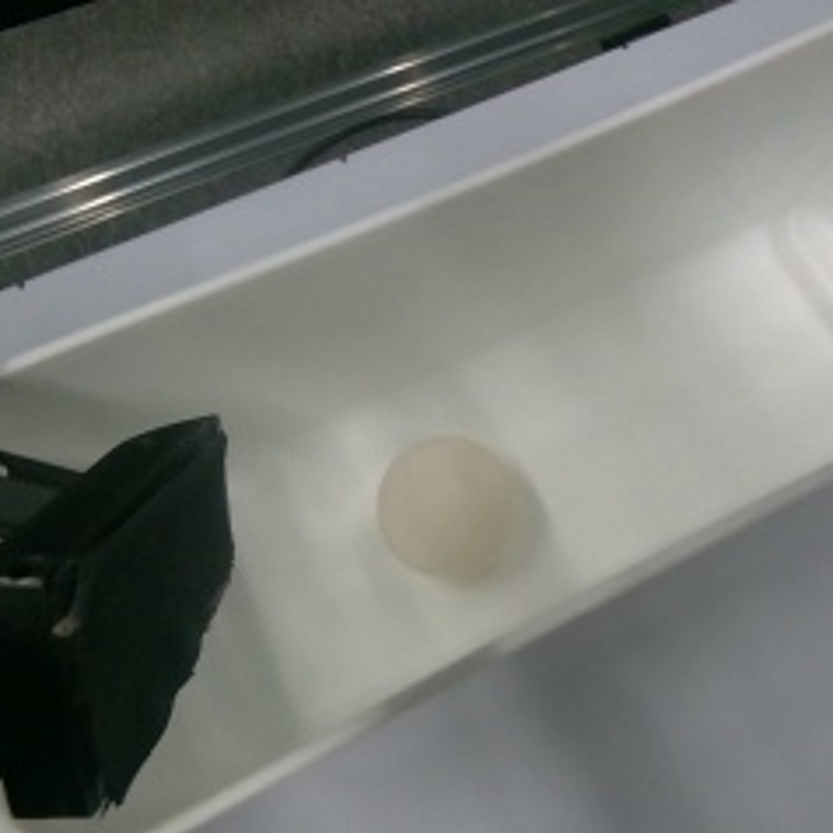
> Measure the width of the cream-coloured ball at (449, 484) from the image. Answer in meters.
My estimate is 0.043 m.
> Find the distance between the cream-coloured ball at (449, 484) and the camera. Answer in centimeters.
I'd say 24.3 cm.
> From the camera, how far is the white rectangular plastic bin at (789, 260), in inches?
Maybe 10.5 in.
